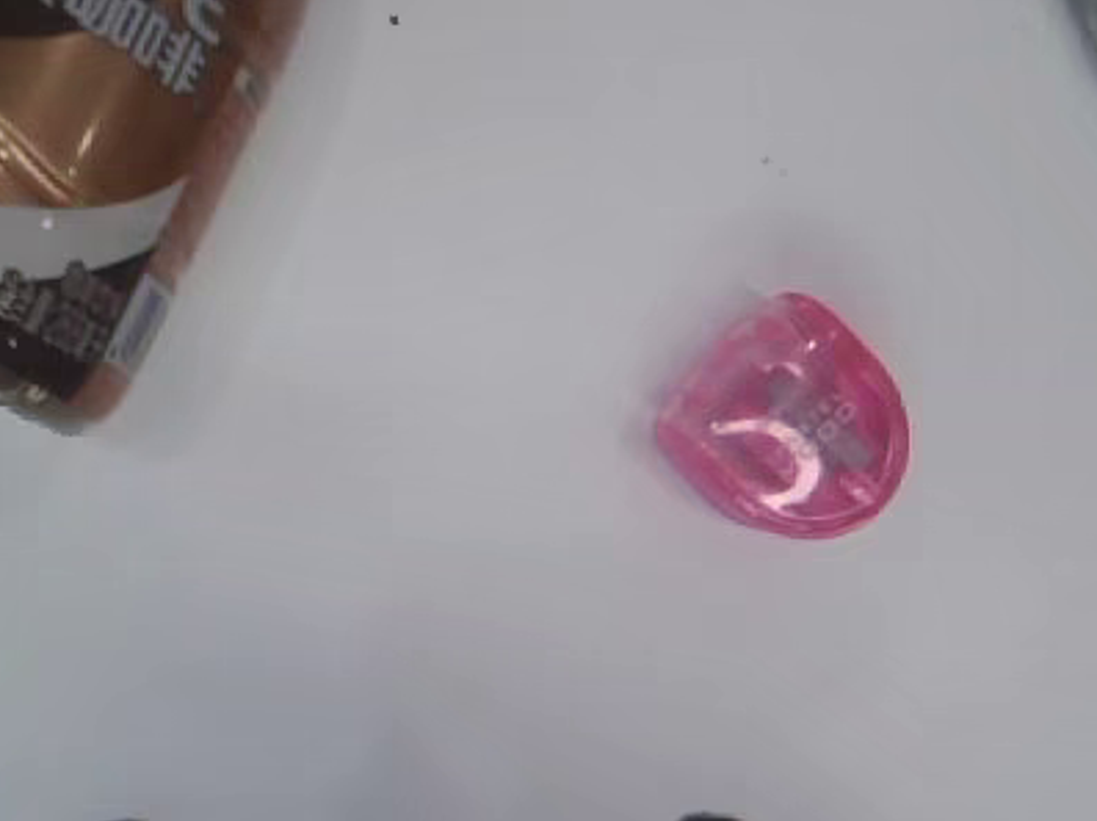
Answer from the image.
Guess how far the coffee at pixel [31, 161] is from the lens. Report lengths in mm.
I'd say 179 mm.
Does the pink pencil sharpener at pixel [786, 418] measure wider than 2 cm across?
yes
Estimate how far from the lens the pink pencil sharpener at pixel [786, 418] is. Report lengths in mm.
About 240 mm from the camera.
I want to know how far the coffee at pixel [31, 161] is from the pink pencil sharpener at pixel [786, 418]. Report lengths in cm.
Best guess: 13.4 cm.
